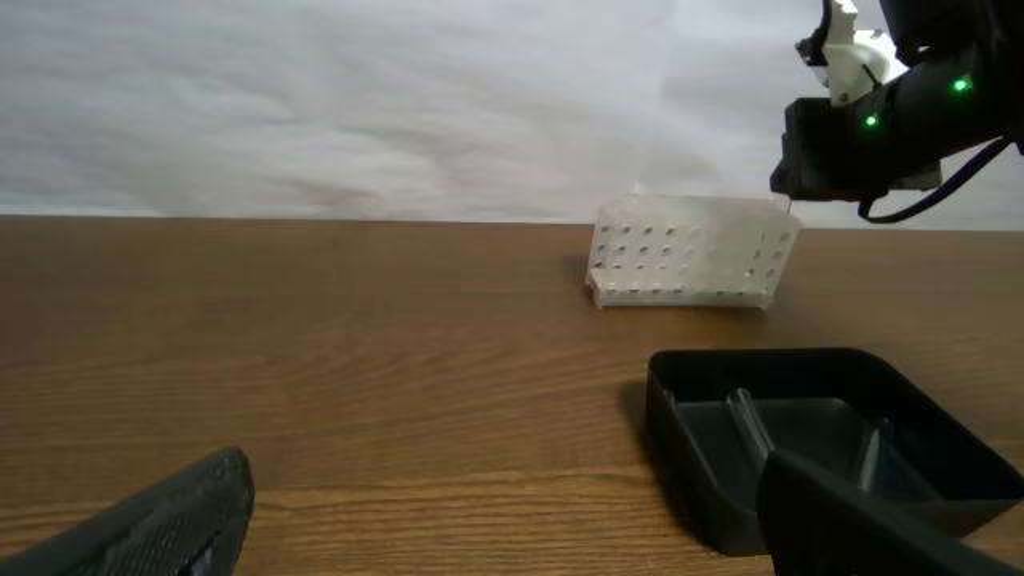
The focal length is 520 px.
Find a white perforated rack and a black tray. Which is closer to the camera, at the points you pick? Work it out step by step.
White perforated rack: pixel (688, 250), depth ~ 48.2 cm
Black tray: pixel (826, 391), depth ~ 39.0 cm
Depths: 39.0 < 48.2
Closer: black tray
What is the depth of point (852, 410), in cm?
38.3
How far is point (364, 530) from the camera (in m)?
0.27
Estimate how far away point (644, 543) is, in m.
0.28
